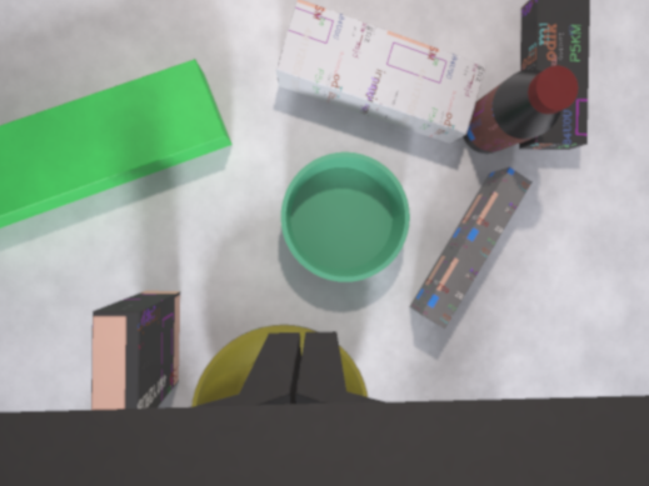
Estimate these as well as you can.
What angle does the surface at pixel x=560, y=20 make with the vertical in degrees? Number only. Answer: 90
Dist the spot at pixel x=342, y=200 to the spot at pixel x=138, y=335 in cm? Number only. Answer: 20.8
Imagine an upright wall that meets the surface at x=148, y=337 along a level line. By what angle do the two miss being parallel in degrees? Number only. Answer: 0
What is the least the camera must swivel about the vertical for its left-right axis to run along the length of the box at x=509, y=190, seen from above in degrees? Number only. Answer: 59
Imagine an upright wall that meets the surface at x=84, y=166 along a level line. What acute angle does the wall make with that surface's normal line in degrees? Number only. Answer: 0
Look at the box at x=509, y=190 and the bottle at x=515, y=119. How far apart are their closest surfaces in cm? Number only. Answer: 1.8
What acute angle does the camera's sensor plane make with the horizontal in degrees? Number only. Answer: 3
